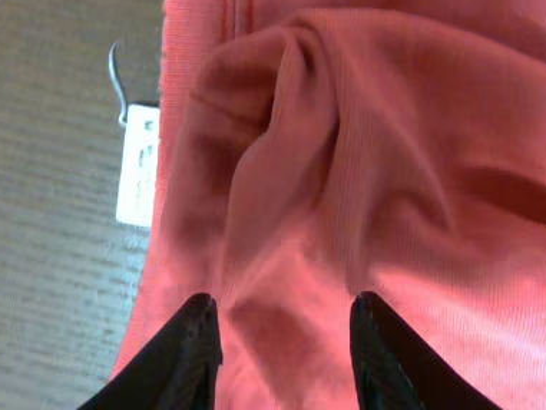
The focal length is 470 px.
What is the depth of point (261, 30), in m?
0.116
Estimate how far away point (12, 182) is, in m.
0.126
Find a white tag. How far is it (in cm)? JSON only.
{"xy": [142, 129], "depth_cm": 12.1}
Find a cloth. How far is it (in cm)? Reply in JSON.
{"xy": [450, 101], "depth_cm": 11.1}
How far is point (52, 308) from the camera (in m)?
0.132
